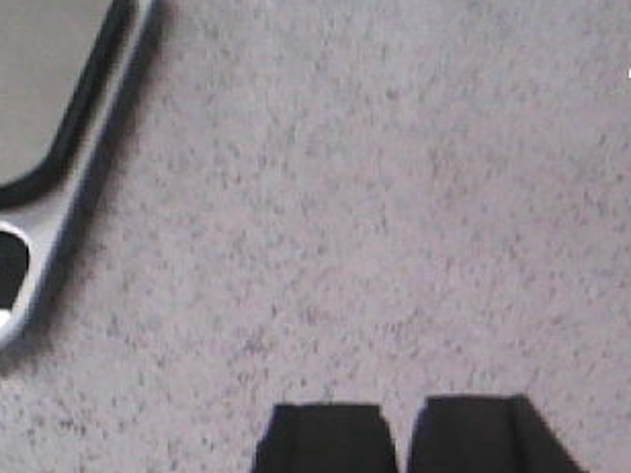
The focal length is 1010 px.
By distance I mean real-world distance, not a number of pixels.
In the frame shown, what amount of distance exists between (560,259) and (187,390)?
0.144 meters

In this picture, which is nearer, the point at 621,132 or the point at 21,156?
the point at 21,156

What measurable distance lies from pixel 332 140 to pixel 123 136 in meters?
0.084

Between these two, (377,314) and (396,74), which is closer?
(377,314)

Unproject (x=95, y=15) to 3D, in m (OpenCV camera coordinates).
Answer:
(-0.087, -0.088, 0.404)

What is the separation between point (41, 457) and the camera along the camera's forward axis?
12.85 inches

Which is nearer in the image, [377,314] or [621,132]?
[377,314]

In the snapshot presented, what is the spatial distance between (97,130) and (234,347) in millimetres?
101

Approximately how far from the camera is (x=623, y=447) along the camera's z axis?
32.6 cm

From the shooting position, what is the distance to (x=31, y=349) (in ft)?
1.151

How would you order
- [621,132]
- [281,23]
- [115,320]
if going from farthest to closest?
[281,23]
[621,132]
[115,320]

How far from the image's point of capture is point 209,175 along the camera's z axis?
15.73 inches

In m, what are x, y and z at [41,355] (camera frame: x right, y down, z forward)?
(-0.092, 0.040, 0.349)

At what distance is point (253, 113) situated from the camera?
16.57 inches

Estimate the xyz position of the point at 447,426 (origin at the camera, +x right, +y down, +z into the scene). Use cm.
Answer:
(1.3, 1.9, 10.3)

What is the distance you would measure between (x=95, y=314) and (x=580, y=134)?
0.677 feet

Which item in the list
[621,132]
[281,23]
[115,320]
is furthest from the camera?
[281,23]

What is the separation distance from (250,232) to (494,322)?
0.097 metres

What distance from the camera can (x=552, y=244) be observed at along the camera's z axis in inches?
14.85

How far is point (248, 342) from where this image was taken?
35.1cm

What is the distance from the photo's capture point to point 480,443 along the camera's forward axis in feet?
0.326

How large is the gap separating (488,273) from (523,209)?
35 mm

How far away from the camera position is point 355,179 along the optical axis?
1.306 ft
